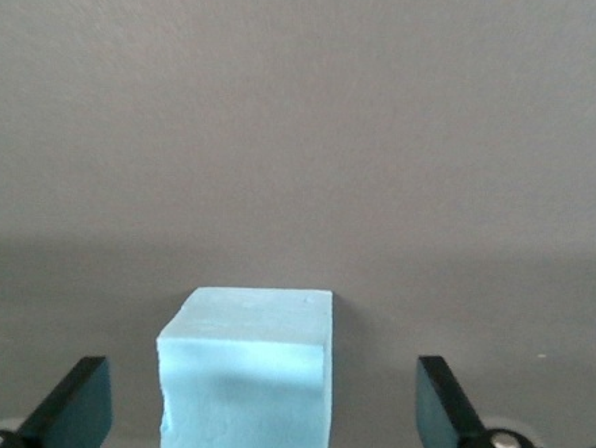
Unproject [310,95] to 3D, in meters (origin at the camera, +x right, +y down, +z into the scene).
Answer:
(0.005, -0.056, 0.226)

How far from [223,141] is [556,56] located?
5.80 inches

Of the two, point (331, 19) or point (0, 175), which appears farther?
point (0, 175)

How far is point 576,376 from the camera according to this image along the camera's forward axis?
0.243 metres

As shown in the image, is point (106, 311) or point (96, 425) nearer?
point (96, 425)

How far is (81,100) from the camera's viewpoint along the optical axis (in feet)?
0.762

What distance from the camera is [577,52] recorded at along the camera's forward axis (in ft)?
0.714

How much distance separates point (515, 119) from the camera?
0.224 m

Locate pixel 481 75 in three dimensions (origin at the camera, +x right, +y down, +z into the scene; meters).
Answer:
(0.079, -0.064, 0.221)

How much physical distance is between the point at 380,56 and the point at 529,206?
0.303ft

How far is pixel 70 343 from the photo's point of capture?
0.832 feet

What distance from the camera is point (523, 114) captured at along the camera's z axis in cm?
22.3

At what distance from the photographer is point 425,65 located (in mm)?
222

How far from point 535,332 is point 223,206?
152mm

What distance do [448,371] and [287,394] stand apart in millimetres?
61

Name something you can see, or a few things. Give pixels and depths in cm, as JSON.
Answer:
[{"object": "blue block", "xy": [246, 405], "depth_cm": 18.3}]

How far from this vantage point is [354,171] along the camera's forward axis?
23.1 cm
